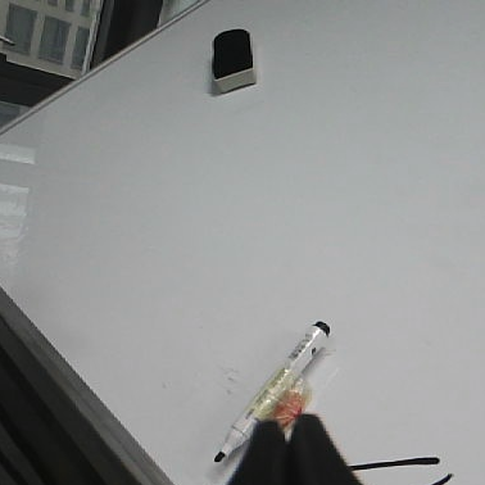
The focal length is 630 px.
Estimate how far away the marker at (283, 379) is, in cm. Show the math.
Real span ≈ 12.8 cm
Endpoints: (219, 461), (326, 325)
Span in pixels = sqrt((326 - 219)^2 + (461 - 325)^2) = 173 px
Distance = focal length * real span / span in pixels = 630 * 12.8 / 173 = 46.6 cm
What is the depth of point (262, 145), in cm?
70.4
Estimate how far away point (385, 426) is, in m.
0.434
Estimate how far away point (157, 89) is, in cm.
87.0
